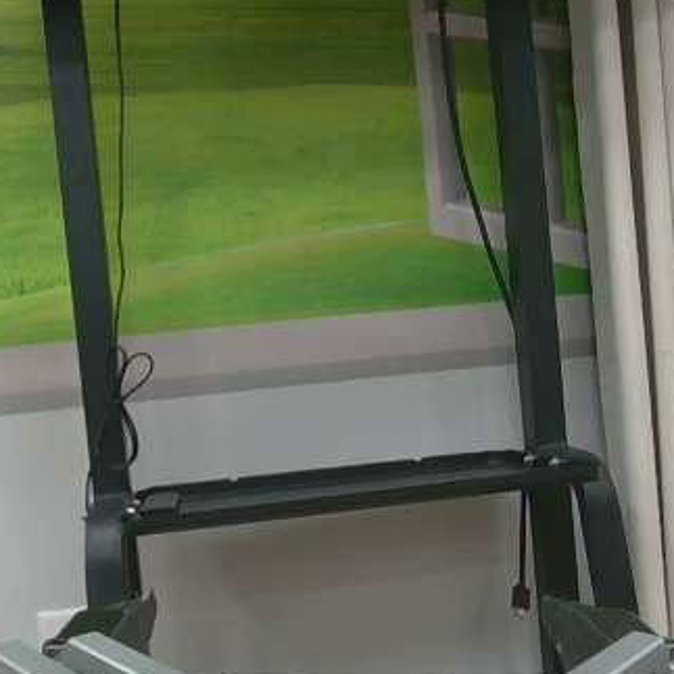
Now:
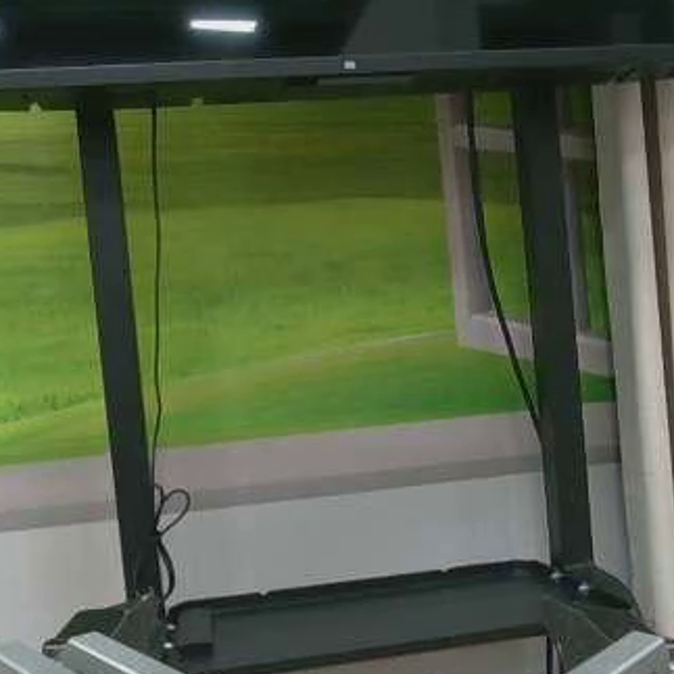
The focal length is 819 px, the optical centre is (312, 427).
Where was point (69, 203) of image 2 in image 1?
[36, 85]
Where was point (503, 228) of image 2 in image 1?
[477, 116]
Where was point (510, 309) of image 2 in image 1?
[483, 197]
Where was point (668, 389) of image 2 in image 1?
[642, 269]
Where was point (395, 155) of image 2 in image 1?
[367, 41]
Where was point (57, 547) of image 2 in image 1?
[24, 435]
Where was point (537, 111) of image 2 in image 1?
out of view
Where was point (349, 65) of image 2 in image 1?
out of view
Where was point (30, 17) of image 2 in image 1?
out of view
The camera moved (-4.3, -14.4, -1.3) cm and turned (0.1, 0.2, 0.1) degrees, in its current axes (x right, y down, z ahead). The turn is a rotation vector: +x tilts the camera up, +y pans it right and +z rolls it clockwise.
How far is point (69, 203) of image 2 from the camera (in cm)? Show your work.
Same point in image 1: (36, 85)
Lens distortion: small
Corrected for the turn = (36, 85) rotated by (-0.1, -0.2, -0.1) degrees = (32, 87)
Parallax in y = 87 - 203 = -116 px
Pixels from centre = 87 - 427 = -340 px
Depth = (focal length * move down - pixels from centre * move ahead) / parallax = (819 * (-14.4) - (-340) * (-1.3)) / (-116) = (-11793.6 - 442) / (-116) = -12235.6 / (-116) = 105.5 cm
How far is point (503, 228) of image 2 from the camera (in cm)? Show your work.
Same point in image 1: (477, 116)
Lens distortion: small
Corrected for the turn = (477, 116) rotated by (-0.1, -0.2, -0.1) degrees = (473, 118)
Parallax in y = 118 - 228 = -110 px
Pixels from centre = 118 - 427 = -309 px
Depth = (focal length * move down - pixels from centre * move ahead) / parallax = (819 * (-14.4) - (-309) * (-1.3)) / (-110) = (-11793.6 - 401.7) / (-110) = -12195.3 / (-110) = 110.9 cm
